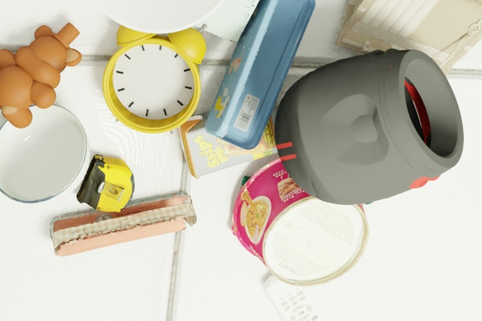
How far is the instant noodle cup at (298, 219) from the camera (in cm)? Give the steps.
Edge pixels: (236, 196), (355, 263)
Real size across the view: about 17.6 cm
Size in pixels = sqrt((355 - 236)^2 + (263 - 196)^2) = 137 px
Focal length: about 700 px
Distance from the camera = focal length * real size / size in pixels = 700 * 17.6 / 137 = 89.9 cm
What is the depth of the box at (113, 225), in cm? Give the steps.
Edge pixels: (51, 239), (193, 208)
Real size across the view: about 18.4 cm
Size in pixels = sqrt((193 - 51)^2 + (239 - 208)^2) = 145 px
Distance from the camera = focal length * real size / size in pixels = 700 * 18.4 / 145 = 88.8 cm
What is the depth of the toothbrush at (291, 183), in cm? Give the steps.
Edge pixels: (256, 173), (366, 203)
Real size across the view: about 15.3 cm
Size in pixels = sqrt((366 - 256)^2 + (203 - 173)^2) = 114 px
Distance from the camera = focal length * real size / size in pixels = 700 * 15.3 / 114 = 93.9 cm
